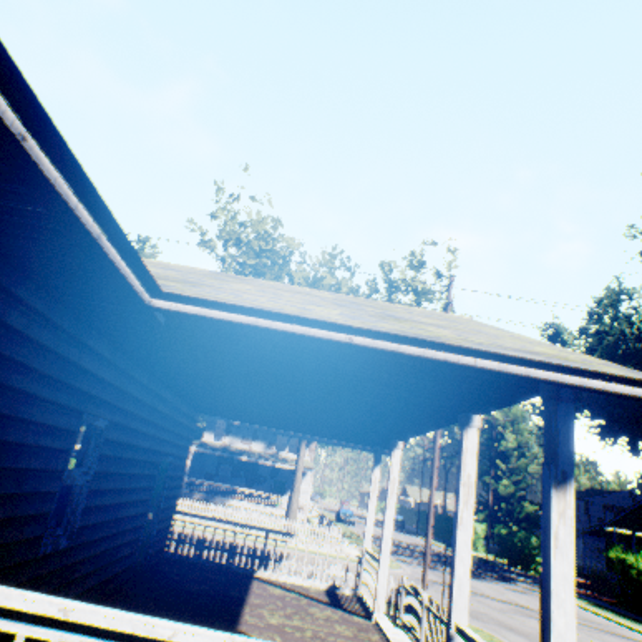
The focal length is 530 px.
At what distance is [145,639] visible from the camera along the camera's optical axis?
733 centimetres

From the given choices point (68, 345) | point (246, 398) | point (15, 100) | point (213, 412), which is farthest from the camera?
point (213, 412)

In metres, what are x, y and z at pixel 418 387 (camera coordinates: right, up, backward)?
(1.11, -0.74, -6.25)

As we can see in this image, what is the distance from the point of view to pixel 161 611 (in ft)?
28.8

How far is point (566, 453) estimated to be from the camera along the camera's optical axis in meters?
4.77

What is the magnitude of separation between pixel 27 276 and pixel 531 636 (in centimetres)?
1999

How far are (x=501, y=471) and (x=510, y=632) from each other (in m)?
47.4

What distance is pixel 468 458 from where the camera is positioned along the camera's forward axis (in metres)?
7.18

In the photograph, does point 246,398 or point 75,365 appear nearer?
point 75,365

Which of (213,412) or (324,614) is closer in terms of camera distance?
(324,614)

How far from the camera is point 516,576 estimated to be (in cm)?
3866

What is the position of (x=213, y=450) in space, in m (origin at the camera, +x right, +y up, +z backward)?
(-8.88, -10.35, -44.13)

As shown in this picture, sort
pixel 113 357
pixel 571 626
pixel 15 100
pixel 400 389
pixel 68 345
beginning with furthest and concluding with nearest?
1. pixel 113 357
2. pixel 400 389
3. pixel 68 345
4. pixel 571 626
5. pixel 15 100

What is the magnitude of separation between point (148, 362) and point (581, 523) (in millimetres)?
77867

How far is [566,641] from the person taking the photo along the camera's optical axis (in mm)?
4382

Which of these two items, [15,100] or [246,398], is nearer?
[15,100]

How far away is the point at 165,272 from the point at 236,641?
14.3ft

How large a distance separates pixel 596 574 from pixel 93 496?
6583 centimetres

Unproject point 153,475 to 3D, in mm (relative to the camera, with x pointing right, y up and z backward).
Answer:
(-3373, -3037, -10829)

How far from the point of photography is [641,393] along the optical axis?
443 centimetres

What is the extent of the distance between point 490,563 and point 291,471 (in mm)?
17678

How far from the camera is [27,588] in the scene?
6.08 meters

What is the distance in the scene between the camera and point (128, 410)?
8.37m
